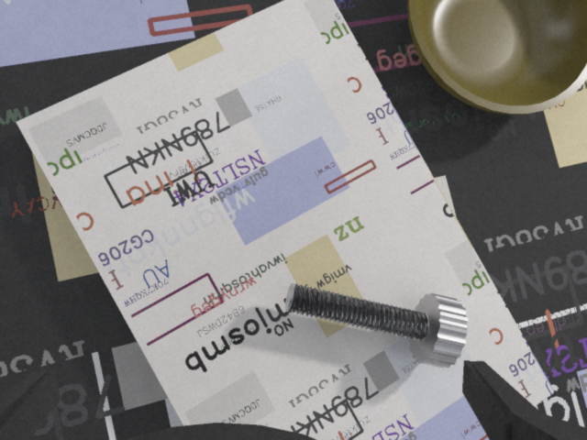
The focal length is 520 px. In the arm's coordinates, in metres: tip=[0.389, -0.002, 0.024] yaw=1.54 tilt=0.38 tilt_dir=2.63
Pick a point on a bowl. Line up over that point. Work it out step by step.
Bowl: pixel (503, 50)
Going straight down, the gripper lands at: (243, 350)
Offset right in the picture ≈ 0.113 m
Offset up in the picture ≈ 0.118 m
Picture right, in the arm's axes = (cos(yaw), sin(yaw)) = (cos(1.54), sin(1.54)) = (0.031, 1.000)
Picture up, in the arm's axes = (-sin(yaw), cos(yaw)) = (-1.000, 0.031)
Move = offset right * picture right + offset up * picture up = 0.113 * (0.031, 1.000) + 0.118 * (-1.000, 0.031) = (-0.114, 0.117) m
Target = tip + move = (0.389, -0.002) + (-0.114, 0.117) = (0.275, 0.115) m
Distance to move = sqrt((-0.114)^2 + 0.117^2) = 0.163 m
Lined up before moving (within 0.02 m)? 0.163 >= 0.02, so no
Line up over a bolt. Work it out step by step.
Bolt: pixel (425, 326)
Going straight down, the gripper lands at: (243, 350)
Offset right in the picture ≈ 0.060 m
Offset up in the picture ≈ 0.007 m
Picture right, in the arm's axes = (cos(yaw), sin(yaw)) = (cos(1.54), sin(1.54)) = (0.031, 1.000)
Picture up, in the arm's axes = (-sin(yaw), cos(yaw)) = (-1.000, 0.031)
Move = offset right * picture right + offset up * picture up = 0.060 * (0.031, 1.000) + 0.007 * (-1.000, 0.031) = (-0.005, 0.060) m
Target = tip + move = (0.389, -0.002) + (-0.005, 0.060) = (0.384, 0.058) m
Distance to move = sqrt((-0.005)^2 + 0.060^2) = 0.060 m
Lined up before moving (within 0.02 m)? 0.060 >= 0.02, so no
